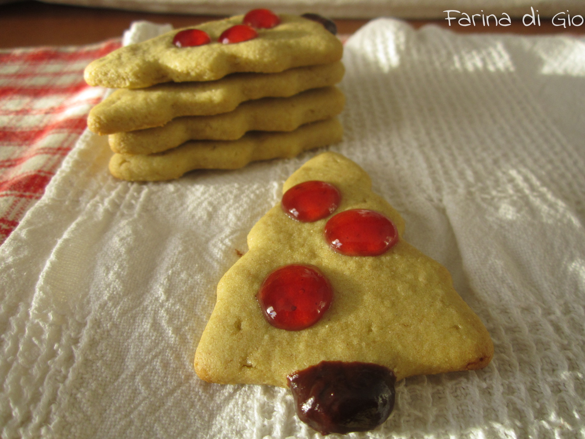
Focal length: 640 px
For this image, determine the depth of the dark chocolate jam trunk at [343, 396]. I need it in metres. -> Close to 0.123 m.
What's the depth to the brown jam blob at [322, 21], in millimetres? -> About 207 mm.
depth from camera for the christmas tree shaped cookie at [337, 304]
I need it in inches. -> Close to 5.4 in.
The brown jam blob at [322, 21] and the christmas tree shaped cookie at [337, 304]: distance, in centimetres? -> 10.7 cm or so.
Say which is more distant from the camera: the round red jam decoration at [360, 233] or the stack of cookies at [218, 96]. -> The stack of cookies is the farther one.
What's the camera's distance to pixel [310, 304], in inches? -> 5.3 in.
